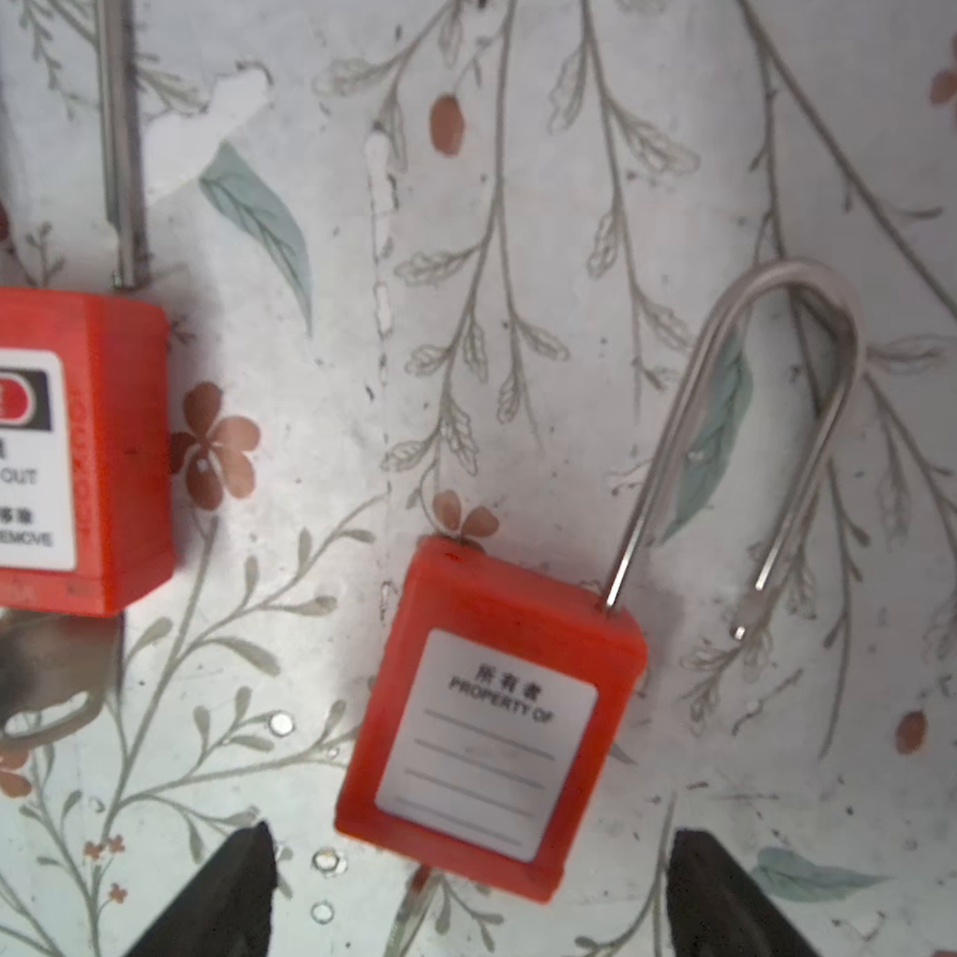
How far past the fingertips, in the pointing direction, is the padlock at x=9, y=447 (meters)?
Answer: Roughly 0.024m.
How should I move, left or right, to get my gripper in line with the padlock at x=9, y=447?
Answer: The answer is left.
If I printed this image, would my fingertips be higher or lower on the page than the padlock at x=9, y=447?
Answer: In the image, the fingertips appear lower than the padlock at x=9, y=447.
